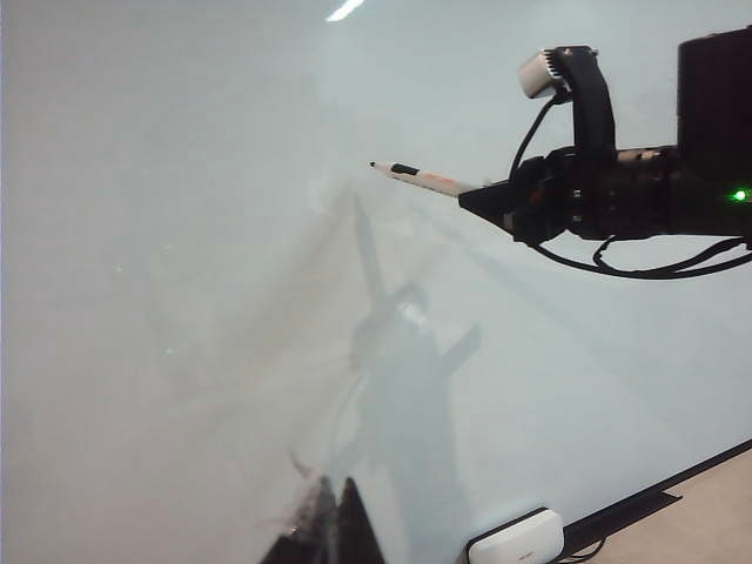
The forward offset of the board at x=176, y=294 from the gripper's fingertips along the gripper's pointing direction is 35 centimeters.
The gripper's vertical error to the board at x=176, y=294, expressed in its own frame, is 16 centimeters down.
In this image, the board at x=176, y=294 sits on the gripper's left.
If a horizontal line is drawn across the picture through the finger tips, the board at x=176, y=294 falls above it.
